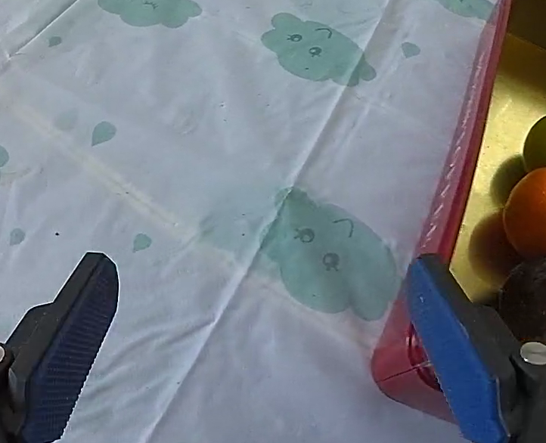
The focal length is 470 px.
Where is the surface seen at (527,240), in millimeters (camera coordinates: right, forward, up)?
(106, 175, -12)

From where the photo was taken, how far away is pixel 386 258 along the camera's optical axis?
0.191 metres

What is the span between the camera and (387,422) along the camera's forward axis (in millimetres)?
162

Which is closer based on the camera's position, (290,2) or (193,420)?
(193,420)

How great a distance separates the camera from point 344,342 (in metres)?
0.175

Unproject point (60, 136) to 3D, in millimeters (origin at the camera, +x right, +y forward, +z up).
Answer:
(-101, 203, 38)

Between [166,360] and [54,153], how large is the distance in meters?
0.109

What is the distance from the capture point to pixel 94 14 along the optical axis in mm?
240

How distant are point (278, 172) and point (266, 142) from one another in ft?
0.056

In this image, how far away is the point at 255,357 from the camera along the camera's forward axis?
0.558 ft

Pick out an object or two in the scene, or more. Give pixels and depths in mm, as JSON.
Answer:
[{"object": "tablecloth", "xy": [144, 107], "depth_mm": 214}]

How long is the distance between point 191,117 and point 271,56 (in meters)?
0.057

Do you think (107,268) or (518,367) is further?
(107,268)

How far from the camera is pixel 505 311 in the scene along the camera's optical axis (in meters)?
0.163

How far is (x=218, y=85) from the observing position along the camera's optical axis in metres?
0.223

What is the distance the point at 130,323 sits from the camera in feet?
0.561

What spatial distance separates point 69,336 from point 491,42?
20.8 cm

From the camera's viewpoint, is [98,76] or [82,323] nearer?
[82,323]
